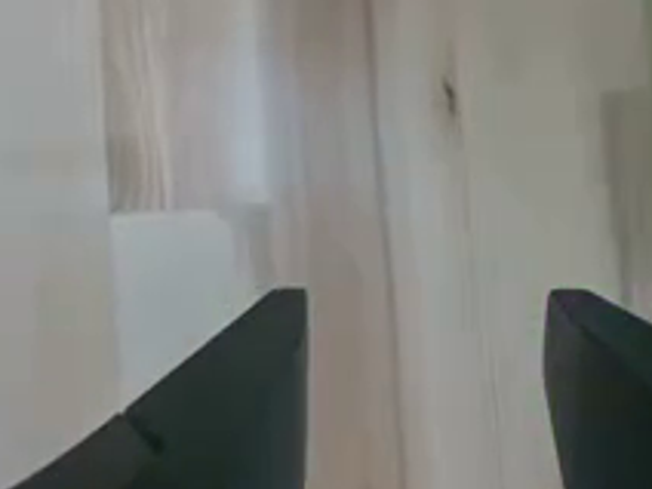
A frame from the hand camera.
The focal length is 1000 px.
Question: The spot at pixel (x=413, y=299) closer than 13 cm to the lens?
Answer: no

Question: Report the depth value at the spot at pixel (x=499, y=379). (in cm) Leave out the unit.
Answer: 30.1

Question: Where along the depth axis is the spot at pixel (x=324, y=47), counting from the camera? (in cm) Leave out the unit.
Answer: 28.4

